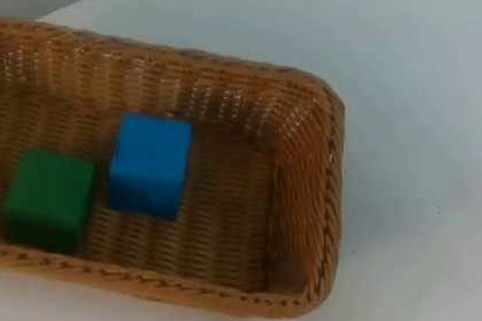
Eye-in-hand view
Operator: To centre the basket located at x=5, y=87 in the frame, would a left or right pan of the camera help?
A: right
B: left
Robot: B
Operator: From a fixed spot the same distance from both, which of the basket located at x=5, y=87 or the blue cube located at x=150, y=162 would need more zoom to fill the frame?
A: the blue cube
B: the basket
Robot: A
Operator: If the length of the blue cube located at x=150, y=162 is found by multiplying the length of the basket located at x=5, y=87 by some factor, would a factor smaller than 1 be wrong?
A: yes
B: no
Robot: B
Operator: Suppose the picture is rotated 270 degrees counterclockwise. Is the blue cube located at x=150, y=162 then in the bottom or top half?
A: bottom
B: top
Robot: B
